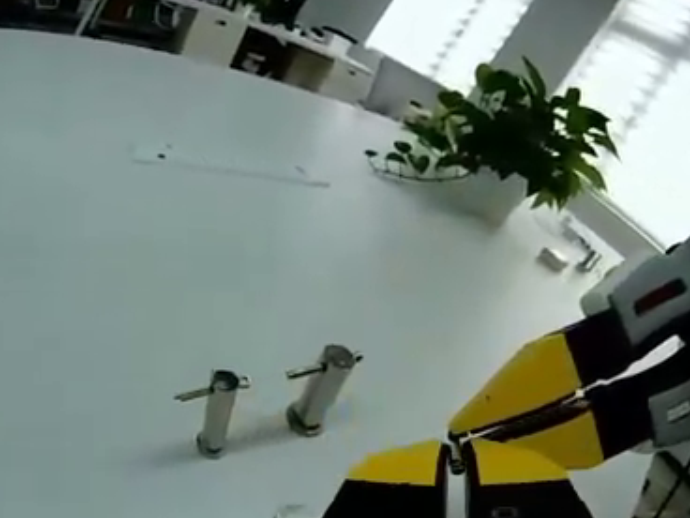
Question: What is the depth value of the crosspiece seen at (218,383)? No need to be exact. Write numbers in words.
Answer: seventeen centimetres

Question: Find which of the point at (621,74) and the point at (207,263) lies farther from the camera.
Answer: the point at (621,74)

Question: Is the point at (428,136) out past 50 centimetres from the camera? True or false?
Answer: true

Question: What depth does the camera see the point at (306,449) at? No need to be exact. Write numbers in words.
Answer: twenty-three centimetres

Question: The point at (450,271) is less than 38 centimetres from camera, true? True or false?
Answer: false

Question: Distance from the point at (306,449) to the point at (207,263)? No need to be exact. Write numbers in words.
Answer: eighteen centimetres

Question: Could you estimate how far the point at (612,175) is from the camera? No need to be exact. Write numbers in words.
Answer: two hundred three centimetres

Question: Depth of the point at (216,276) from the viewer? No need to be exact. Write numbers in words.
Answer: thirty-two centimetres

